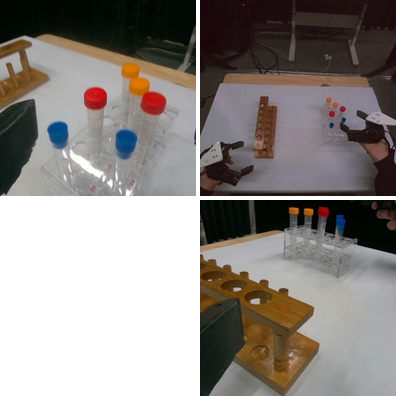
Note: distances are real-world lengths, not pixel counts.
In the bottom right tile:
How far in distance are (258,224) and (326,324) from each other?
1.519 m

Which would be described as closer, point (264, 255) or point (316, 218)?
point (264, 255)

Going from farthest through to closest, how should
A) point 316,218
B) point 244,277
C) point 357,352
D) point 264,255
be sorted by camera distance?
point 316,218, point 264,255, point 357,352, point 244,277

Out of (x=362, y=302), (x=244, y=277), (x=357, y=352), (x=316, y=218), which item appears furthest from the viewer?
(x=316, y=218)

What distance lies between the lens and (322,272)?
0.406m

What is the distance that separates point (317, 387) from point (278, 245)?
0.454 m

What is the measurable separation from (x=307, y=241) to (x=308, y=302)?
0.555 ft

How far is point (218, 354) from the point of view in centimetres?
7.1

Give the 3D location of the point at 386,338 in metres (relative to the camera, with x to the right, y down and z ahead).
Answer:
(0.124, 0.057, 0.239)

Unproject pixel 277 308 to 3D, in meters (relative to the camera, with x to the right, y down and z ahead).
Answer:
(-0.016, 0.008, 0.142)

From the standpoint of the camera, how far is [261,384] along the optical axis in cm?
17.6

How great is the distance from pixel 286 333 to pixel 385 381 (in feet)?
0.445

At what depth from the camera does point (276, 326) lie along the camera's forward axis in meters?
0.128

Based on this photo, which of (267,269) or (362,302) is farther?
(267,269)

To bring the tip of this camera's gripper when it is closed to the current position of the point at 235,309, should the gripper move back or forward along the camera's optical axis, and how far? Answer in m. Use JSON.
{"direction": "back", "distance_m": 0.030}

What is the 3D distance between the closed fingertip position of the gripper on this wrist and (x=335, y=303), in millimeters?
196

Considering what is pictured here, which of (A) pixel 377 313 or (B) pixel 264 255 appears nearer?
(A) pixel 377 313

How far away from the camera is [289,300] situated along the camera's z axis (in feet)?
0.496

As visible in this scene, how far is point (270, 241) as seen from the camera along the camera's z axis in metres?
0.568

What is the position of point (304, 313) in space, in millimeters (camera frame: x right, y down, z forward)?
(6, 12, 139)

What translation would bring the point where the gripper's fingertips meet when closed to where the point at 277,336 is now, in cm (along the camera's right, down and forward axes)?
(-3.5, 2.4, 3.6)

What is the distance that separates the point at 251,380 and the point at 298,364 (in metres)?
0.049

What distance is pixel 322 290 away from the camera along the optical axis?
1.110ft

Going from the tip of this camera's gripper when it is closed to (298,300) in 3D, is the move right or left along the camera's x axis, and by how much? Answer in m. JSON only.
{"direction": "left", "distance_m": 0.019}

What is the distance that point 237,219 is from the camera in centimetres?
247.8

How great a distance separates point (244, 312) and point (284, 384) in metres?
0.076

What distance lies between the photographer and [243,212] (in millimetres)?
2526
